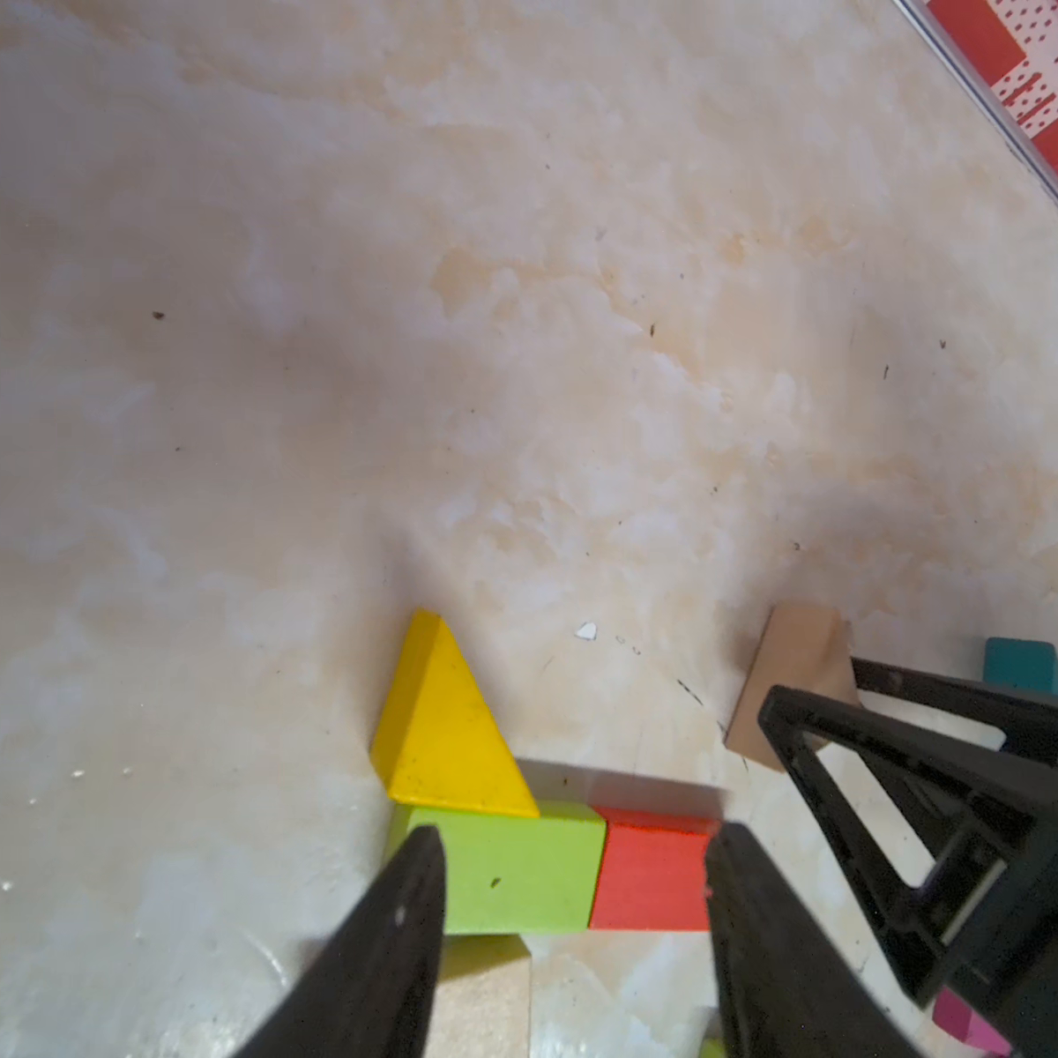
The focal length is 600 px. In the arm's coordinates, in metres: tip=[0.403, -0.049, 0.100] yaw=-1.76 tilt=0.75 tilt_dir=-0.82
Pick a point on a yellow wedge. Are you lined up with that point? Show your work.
Yellow wedge: at (451, 726)
Spot straight below the gripper: (462, 767)
Offset right in the image ≈ -0.003 m
Offset up in the image ≈ 0.010 m
Image right, in the arm's axes = (cos(yaw), sin(yaw)) = (cos(-1.76), sin(-1.76)) = (-0.188, -0.982)
Image up, in the arm's axes = (-sin(yaw), cos(yaw)) = (0.982, -0.188)
Move = offset right * image right + offset up * image up = -0.003 * (-0.188, -0.982) + 0.010 * (0.982, -0.188) = (0.010, 0.001) m
Goal = tip + move = (0.403, -0.049) + (0.010, 0.001) = (0.413, -0.048) m
Length of the move = sqrt(0.010^2 + 0.001^2) = 0.010 m
Lined up (within 0.02 m)? 0.010 < 0.02, so yes
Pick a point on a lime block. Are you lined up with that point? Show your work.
Lime block: at (515, 868)
Spot straight below the gripper: (462, 767)
Offset right in the image ≈ 0.020 m
Offset up in the image ≈ -0.032 m
Image right, in the arm's axes = (cos(yaw), sin(yaw)) = (cos(-1.76), sin(-1.76)) = (-0.188, -0.982)
Image up, in the arm's axes = (-sin(yaw), cos(yaw)) = (0.982, -0.188)
Move = offset right * image right + offset up * image up = 0.020 * (-0.188, -0.982) + (-0.032) * (0.982, -0.188) = (-0.035, -0.014) m
Goal = tip + move = (0.403, -0.049) + (-0.035, -0.014) = (0.368, -0.063) m
Length of the move = sqrt((-0.035)^2 + (-0.014)^2) = 0.038 m
Lined up (within 0.02 m)? 0.038 >= 0.02, so no
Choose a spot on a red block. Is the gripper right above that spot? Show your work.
Red block: at (650, 876)
Spot straight below the gripper: (462, 767)
Offset right in the image ≈ 0.066 m
Offset up in the image ≈ -0.042 m
Image right, in the arm's axes = (cos(yaw), sin(yaw)) = (cos(-1.76), sin(-1.76)) = (-0.188, -0.982)
Image up, in the arm's axes = (-sin(yaw), cos(yaw)) = (0.982, -0.188)
Move = offset right * image right + offset up * image up = 0.066 * (-0.188, -0.982) + (-0.042) * (0.982, -0.188) = (-0.054, -0.057) m
Goal = tip + move = (0.403, -0.049) + (-0.054, -0.057) = (0.349, -0.106) m
Length of the move = sqrt((-0.054)^2 + (-0.057)^2) = 0.079 m
Lined up (within 0.02 m)? 0.079 >= 0.02, so no
